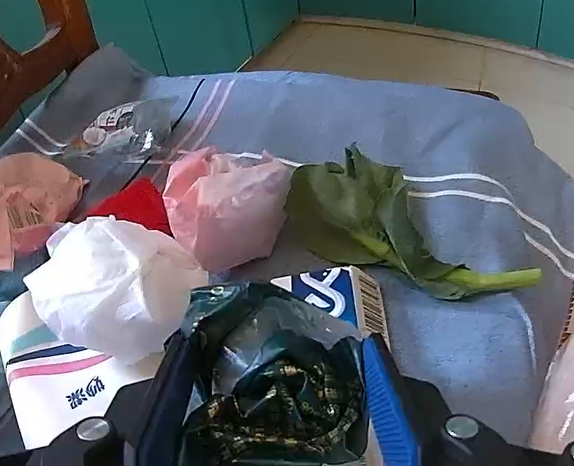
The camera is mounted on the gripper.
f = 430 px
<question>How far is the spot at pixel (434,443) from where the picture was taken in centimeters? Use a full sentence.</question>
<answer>The distance from the camera to the spot at pixel (434,443) comes out to 7.2 cm.</answer>
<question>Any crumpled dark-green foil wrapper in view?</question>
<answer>yes</answer>
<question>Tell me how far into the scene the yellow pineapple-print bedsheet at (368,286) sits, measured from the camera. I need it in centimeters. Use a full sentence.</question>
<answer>The camera can't see the yellow pineapple-print bedsheet from here.</answer>
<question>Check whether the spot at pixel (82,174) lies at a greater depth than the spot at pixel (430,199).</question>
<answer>yes</answer>
